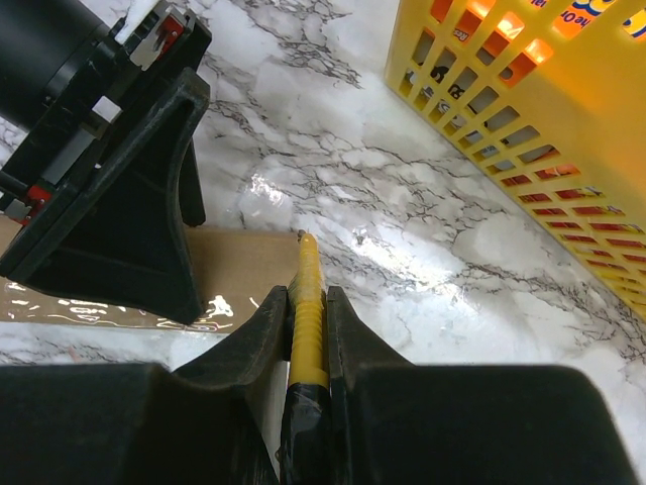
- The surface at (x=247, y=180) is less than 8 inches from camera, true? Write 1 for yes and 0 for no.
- 0
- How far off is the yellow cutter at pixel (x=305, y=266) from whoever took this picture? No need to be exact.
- In this image, the depth of the yellow cutter at pixel (x=305, y=266) is roughly 6 inches.
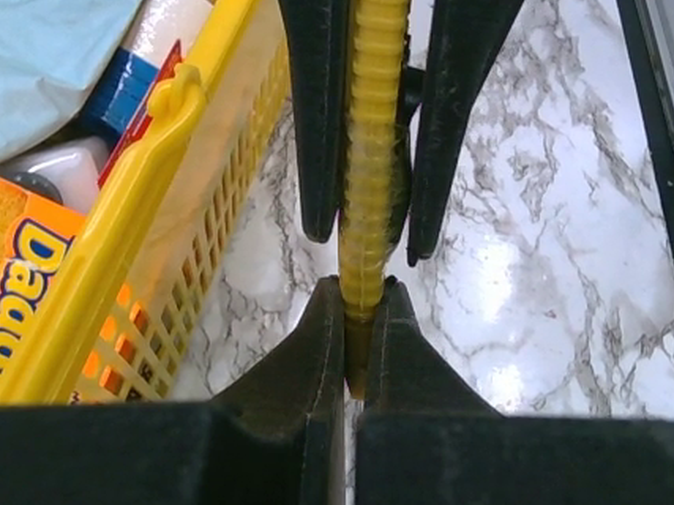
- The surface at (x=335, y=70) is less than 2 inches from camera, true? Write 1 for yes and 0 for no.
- 0
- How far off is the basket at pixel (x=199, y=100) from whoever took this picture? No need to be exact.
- In this image, the depth of the basket at pixel (x=199, y=100) is roughly 9 inches.
